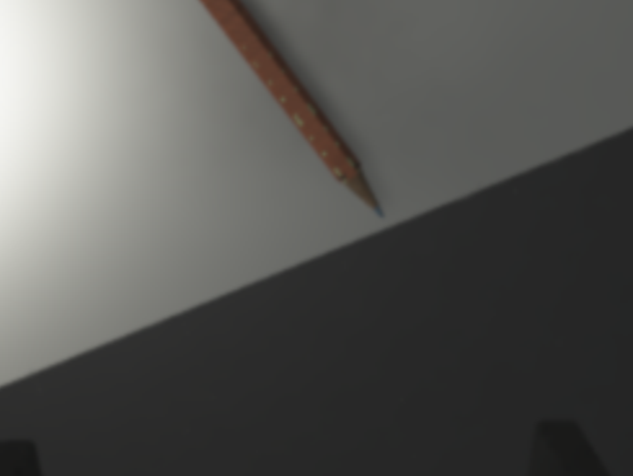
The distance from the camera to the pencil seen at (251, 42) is 0.22 metres.
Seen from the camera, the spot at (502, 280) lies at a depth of 1.14 metres.
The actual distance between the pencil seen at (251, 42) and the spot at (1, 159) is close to 0.09 metres.
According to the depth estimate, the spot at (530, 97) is 0.24 metres from the camera.
